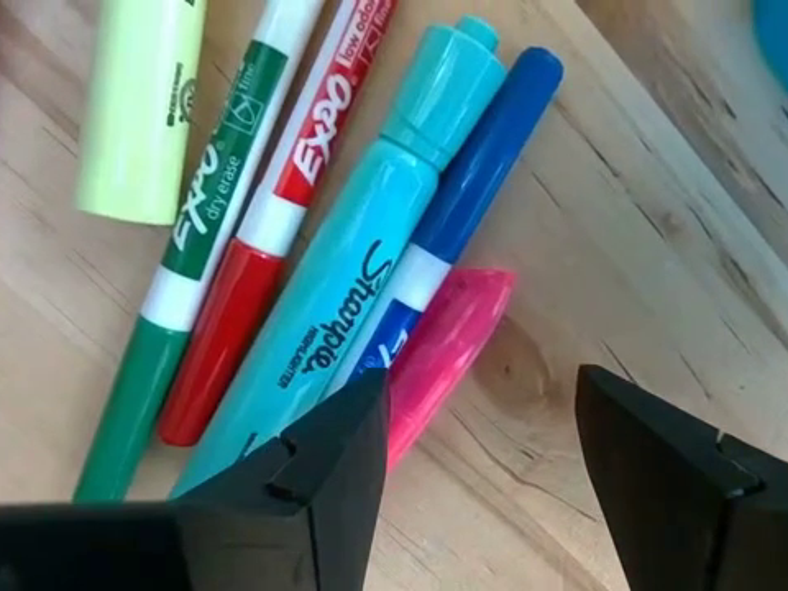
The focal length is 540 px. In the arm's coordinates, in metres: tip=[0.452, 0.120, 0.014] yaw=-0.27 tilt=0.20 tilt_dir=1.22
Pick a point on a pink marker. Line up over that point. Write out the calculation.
Pink marker: at (448, 361)
Where the gripper would land: (477, 368)
Error right in the picture: about -0.006 m
Error up in the picture: about 0.004 m
Picture right, in the arm's axes = (cos(yaw), sin(yaw)) = (cos(-0.27), sin(-0.27)) = (0.964, -0.267)
Picture up, in the arm's axes = (-sin(yaw), cos(yaw)) = (0.267, 0.964)
Move = error right * picture right + error up * picture up = -0.006 * (0.964, -0.267) + 0.004 * (0.267, 0.964) = (-0.005, 0.005) m
Goal = tip + move = (0.452, 0.120) + (-0.005, 0.005) = (0.447, 0.125) m
Length of the move = sqrt((-0.005)^2 + 0.005^2) = 0.007 m
Lined up before the move (within 0.02 m)? 0.007 < 0.02, so yes
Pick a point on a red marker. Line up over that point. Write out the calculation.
Red marker: at (256, 279)
Where the gripper would land: (477, 368)
Error right in the picture: about -0.046 m
Error up in the picture: about 0.021 m
Picture right, in the arm's axes = (cos(yaw), sin(yaw)) = (cos(-0.27), sin(-0.27)) = (0.964, -0.267)
Picture up, in the arm's axes = (-sin(yaw), cos(yaw)) = (0.267, 0.964)
Move = error right * picture right + error up * picture up = -0.046 * (0.964, -0.267) + 0.021 * (0.267, 0.964) = (-0.039, 0.033) m
Goal = tip + move = (0.452, 0.120) + (-0.039, 0.033) = (0.413, 0.153) m
Length of the move = sqrt((-0.039)^2 + 0.033^2) = 0.051 m
Lined up before the move (within 0.02 m)? 0.051 >= 0.02, so no
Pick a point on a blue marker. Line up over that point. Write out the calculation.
Blue marker: at (470, 189)
Where the gripper would land: (477, 368)
Error right in the picture: about -0.003 m
Error up in the picture: about 0.040 m
Picture right, in the arm's axes = (cos(yaw), sin(yaw)) = (cos(-0.27), sin(-0.27)) = (0.964, -0.267)
Picture up, in the arm's axes = (-sin(yaw), cos(yaw)) = (0.267, 0.964)
Move = error right * picture right + error up * picture up = -0.003 * (0.964, -0.267) + 0.040 * (0.267, 0.964) = (0.008, 0.039) m
Goal = tip + move = (0.452, 0.120) + (0.008, 0.039) = (0.460, 0.159) m
Length of the move = sqrt(0.008^2 + 0.039^2) = 0.040 m
Lined up before the move (within 0.02 m)? 0.040 >= 0.02, so no
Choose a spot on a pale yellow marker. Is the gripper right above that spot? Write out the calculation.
Pale yellow marker: at (142, 107)
Where the gripper would land: (477, 368)
Error right in the picture: about -0.065 m
Error up in the picture: about 0.055 m
Picture right, in the arm's axes = (cos(yaw), sin(yaw)) = (cos(-0.27), sin(-0.27)) = (0.964, -0.267)
Picture up, in the arm's axes = (-sin(yaw), cos(yaw)) = (0.267, 0.964)
Move = error right * picture right + error up * picture up = -0.065 * (0.964, -0.267) + 0.055 * (0.267, 0.964) = (-0.048, 0.070) m
Goal = tip + move = (0.452, 0.120) + (-0.048, 0.070) = (0.404, 0.190) m
Length of the move = sqrt((-0.048)^2 + 0.070^2) = 0.085 m
Lined up (within 0.02 m)? 0.085 >= 0.02, so no
